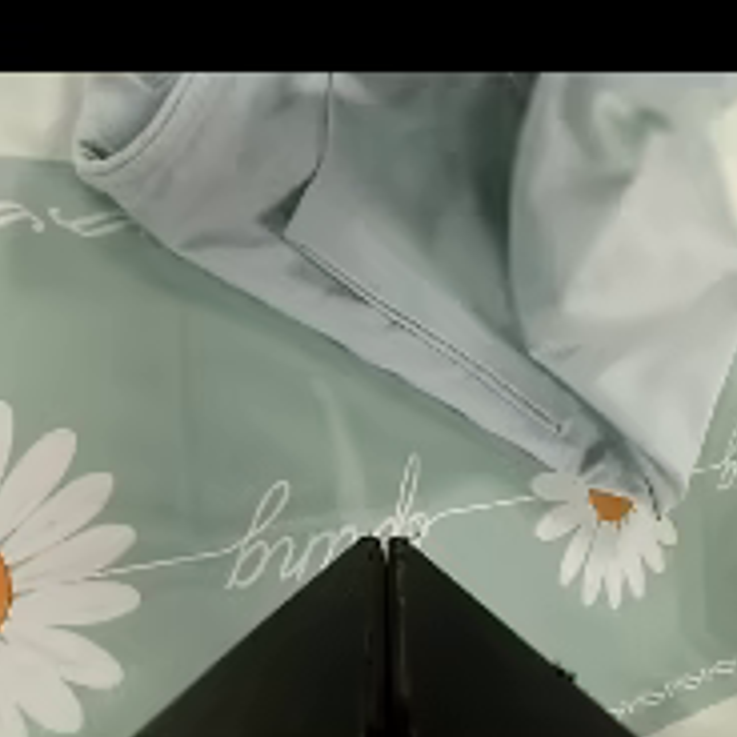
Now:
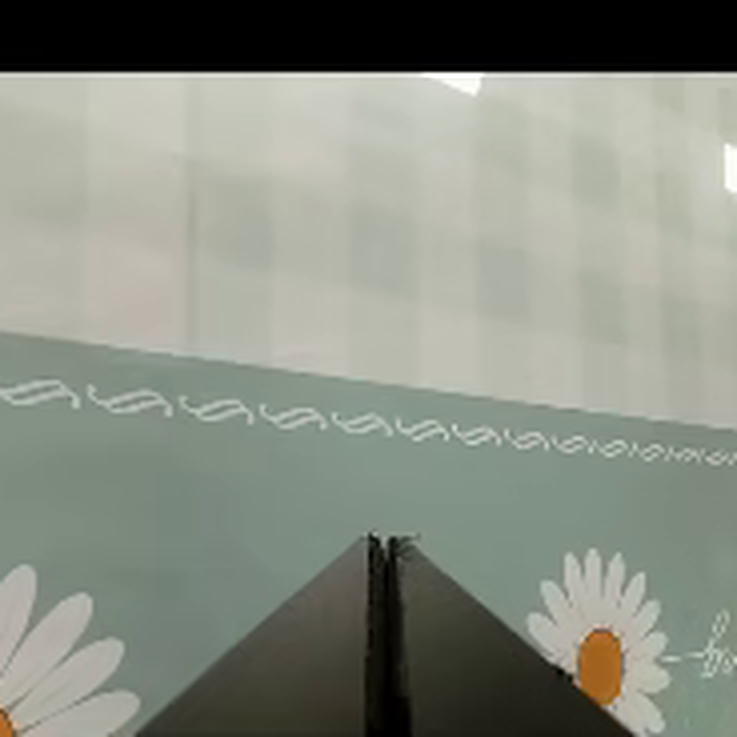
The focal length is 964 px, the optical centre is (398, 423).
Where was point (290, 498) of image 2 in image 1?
[280, 321]
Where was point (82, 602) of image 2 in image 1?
[64, 437]
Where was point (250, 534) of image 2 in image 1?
[239, 360]
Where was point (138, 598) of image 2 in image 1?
[124, 431]
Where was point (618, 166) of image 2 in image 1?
out of view
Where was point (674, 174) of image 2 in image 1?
out of view
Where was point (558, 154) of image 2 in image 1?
out of view
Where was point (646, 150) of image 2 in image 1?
out of view
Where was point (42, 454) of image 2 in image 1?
[6, 284]
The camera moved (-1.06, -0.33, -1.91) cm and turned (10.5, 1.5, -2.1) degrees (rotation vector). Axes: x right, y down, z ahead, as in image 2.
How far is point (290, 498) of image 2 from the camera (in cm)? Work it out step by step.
Match in image 1: (280, 321)
Lens distortion: small
With the camera's turn undone = (280, 321) rotated by (-10.5, -1.5, 2.1) degrees = (255, 493)
Parallax in x = 255 - 290 = -35 px
Pixels from centre = 255 - 398 = -143 px
Depth = (focal length * move right - pixels from centre * move ahead) / parallax = (964 * (-1.06) - (-143) * (-1.91)) / (-35) = (-1021.84 - 273.13) / (-35) = -1294.97 / (-35) = 37.0 cm
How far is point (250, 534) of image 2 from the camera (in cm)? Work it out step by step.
Match in image 1: (239, 360)
Lens distortion: small
With the camera's turn undone = (239, 360) rotated by (-10.5, -1.5, 2.1) degrees = (211, 531)
Parallax in x = 211 - 250 = -39 px
Pixels from centre = 211 - 398 = -187 px
Depth = (focal length * move right - pixels from centre * move ahead) / parallax = (964 * (-1.06) - (-187) * (-1.91)) / (-39) = (-1021.84 - 357.17) / (-39) = -1379.01 / (-39) = 35.4 cm
